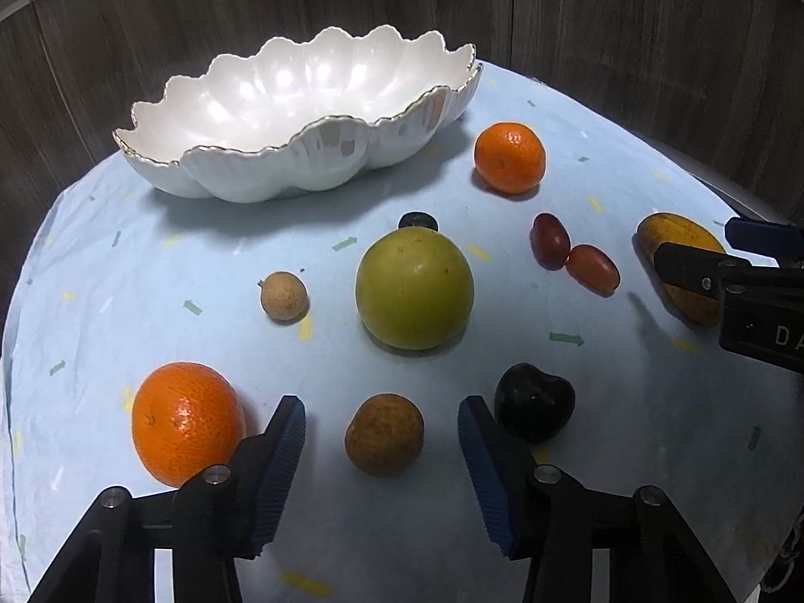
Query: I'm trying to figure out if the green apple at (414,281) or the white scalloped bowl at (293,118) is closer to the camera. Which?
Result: green apple
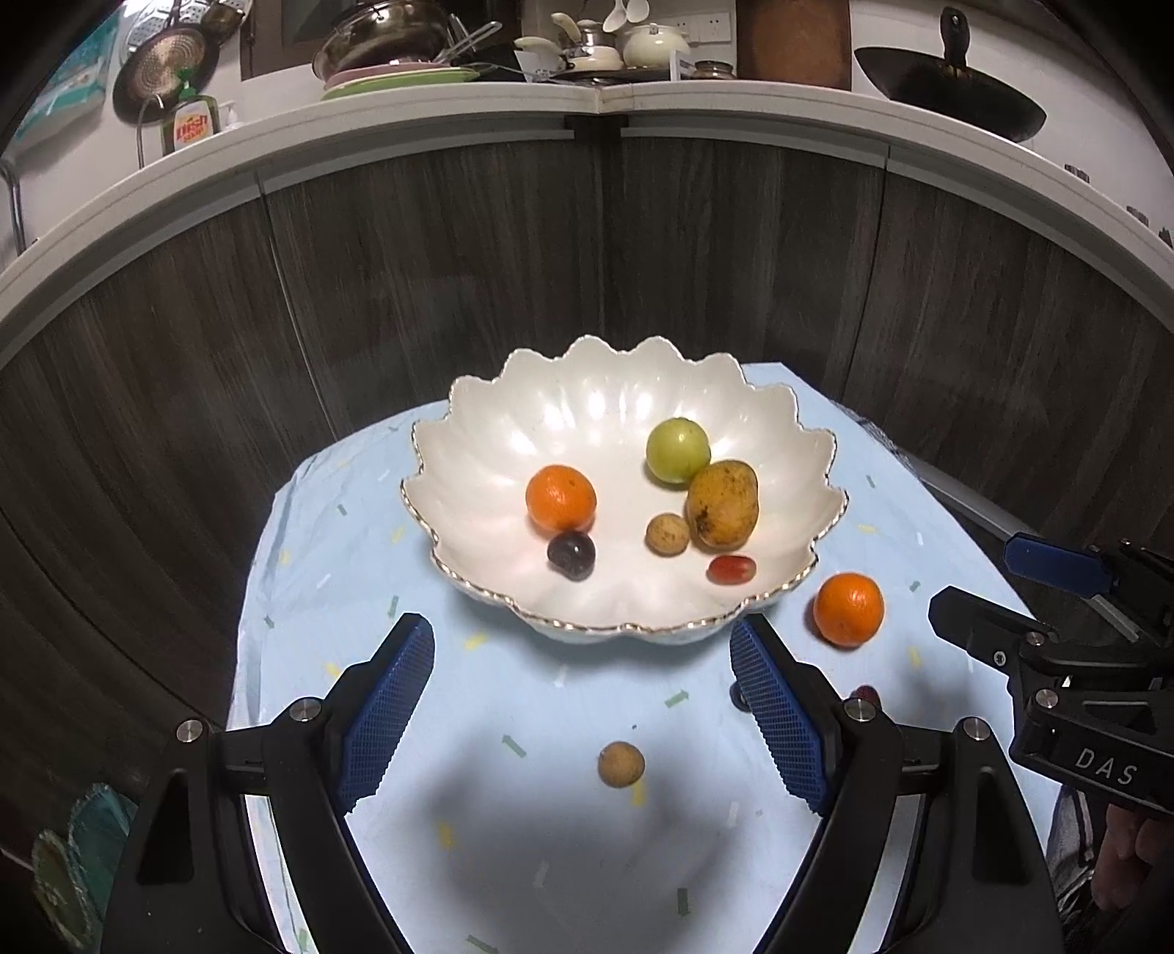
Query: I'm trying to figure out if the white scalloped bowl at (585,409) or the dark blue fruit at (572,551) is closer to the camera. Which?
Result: dark blue fruit
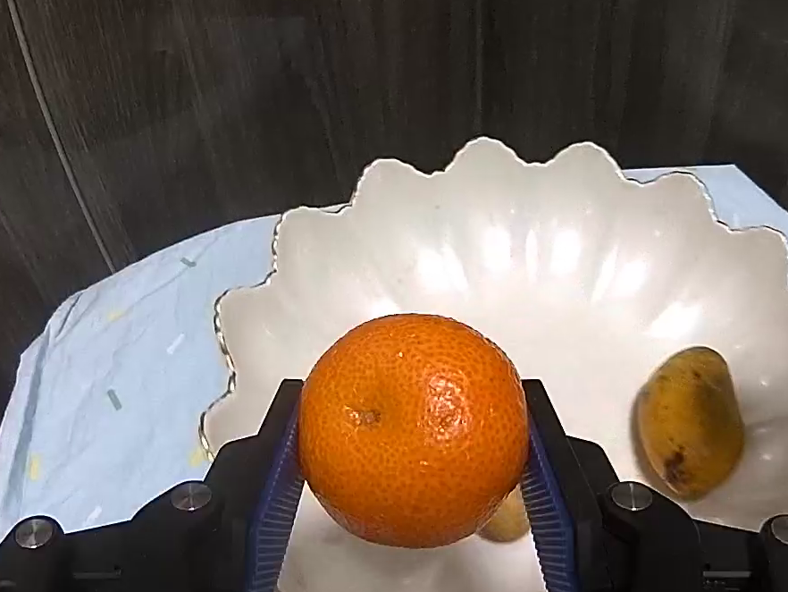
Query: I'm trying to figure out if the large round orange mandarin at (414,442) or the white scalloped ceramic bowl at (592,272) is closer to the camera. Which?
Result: large round orange mandarin
